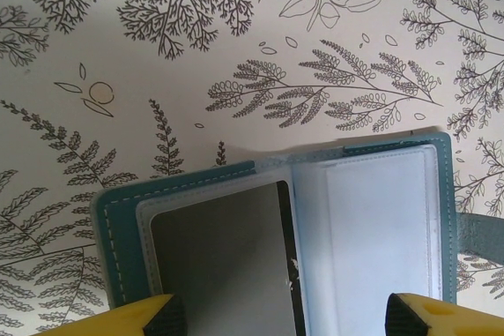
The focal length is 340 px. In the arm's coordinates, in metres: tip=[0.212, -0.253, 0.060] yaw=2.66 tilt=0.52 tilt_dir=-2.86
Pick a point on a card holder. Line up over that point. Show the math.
Card holder: at (285, 263)
Going straight down, the gripper lands at: (255, 276)
Gap right in the image ~ 0.014 m
Gap up in the image ~ 0.002 m
Image right, in the arm's axes = (cos(yaw), sin(yaw)) = (cos(2.66), sin(2.66)) = (-0.886, 0.463)
Image up, in the arm's axes = (-sin(yaw), cos(yaw)) = (-0.463, -0.886)
Move = gap right * image right + gap up * image up = 0.014 * (-0.886, 0.463) + 0.002 * (-0.463, -0.886) = (-0.013, 0.005) m
New position = tip + move = (0.212, -0.253) + (-0.013, 0.005) = (0.199, -0.248) m
Length of the move = sqrt((-0.013)**2 + 0.005**2) = 0.014 m
Lined up to begin with (within 0.02 m)? 0.014 < 0.02, so yes
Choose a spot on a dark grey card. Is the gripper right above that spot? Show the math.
Dark grey card: at (228, 280)
Going straight down, the gripper lands at: (255, 276)
Gap right in the image ~ -0.011 m
Gap up in the image ~ 0.001 m
Image right, in the arm's axes = (cos(yaw), sin(yaw)) = (cos(2.66), sin(2.66)) = (-0.886, 0.463)
Image up, in the arm's axes = (-sin(yaw), cos(yaw)) = (-0.463, -0.886)
Move = gap right * image right + gap up * image up = -0.011 * (-0.886, 0.463) + 0.001 * (-0.463, -0.886) = (0.009, -0.006) m
New position = tip + move = (0.212, -0.253) + (0.009, -0.006) = (0.221, -0.259) m
Length of the move = sqrt(0.009**2 + (-0.006)**2) = 0.011 m
Lined up (within 0.02 m)? 0.011 < 0.02, so yes
